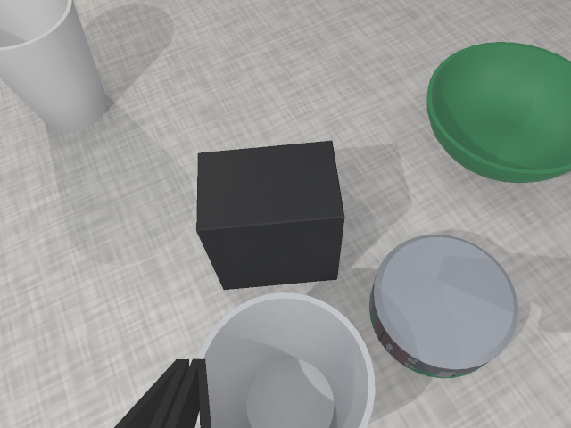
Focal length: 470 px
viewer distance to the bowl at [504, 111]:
38.7 centimeters.
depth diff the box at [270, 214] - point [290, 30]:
-20.4 centimeters.
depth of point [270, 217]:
25.0 centimeters.
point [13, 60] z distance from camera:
32.2 centimeters.
